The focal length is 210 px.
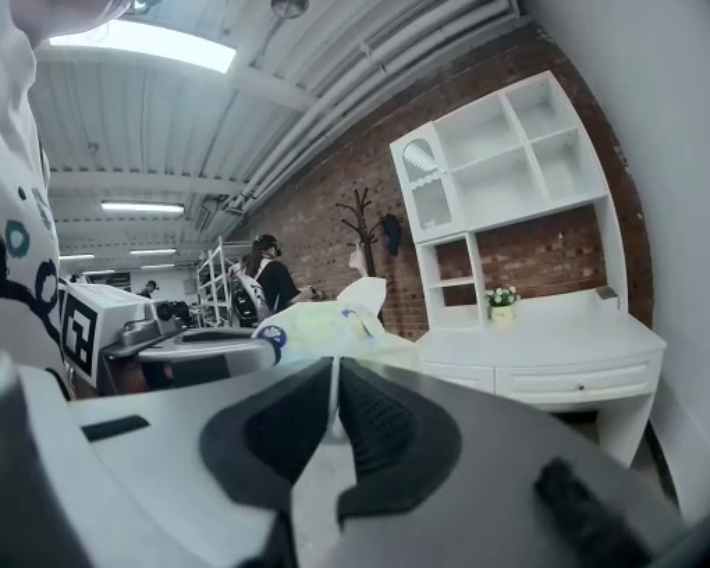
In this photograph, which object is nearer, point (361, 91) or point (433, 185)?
point (433, 185)

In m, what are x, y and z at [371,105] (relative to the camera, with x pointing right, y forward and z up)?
(0.171, 1.442, 1.538)

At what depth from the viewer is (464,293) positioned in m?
1.343

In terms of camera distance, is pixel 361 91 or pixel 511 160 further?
pixel 361 91

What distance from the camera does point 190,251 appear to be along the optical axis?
3.739 meters

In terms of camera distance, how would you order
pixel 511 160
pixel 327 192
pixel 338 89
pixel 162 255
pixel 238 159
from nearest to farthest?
1. pixel 511 160
2. pixel 338 89
3. pixel 327 192
4. pixel 238 159
5. pixel 162 255

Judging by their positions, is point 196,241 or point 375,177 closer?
point 375,177

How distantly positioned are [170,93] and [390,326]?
2873 mm

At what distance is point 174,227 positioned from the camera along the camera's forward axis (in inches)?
128.61

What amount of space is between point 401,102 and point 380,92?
0.192 metres

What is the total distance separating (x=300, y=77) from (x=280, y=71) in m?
0.185

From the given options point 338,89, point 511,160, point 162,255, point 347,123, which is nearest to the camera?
point 511,160

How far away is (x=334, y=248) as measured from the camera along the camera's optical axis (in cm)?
209.6

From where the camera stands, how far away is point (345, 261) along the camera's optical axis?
2.015m

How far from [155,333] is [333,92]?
6.086 ft

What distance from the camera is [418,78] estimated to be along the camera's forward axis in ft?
3.921

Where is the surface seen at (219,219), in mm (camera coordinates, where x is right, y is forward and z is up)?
(-2518, 3310, 1155)

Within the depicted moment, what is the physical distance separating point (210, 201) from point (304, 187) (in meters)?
2.130

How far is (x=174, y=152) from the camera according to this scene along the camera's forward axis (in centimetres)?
173.1

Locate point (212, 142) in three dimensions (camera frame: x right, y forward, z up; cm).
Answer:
(-169.5, 182.7, 165.2)

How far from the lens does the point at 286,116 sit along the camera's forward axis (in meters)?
1.759

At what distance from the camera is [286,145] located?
1.744 meters

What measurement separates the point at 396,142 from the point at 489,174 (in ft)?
1.979
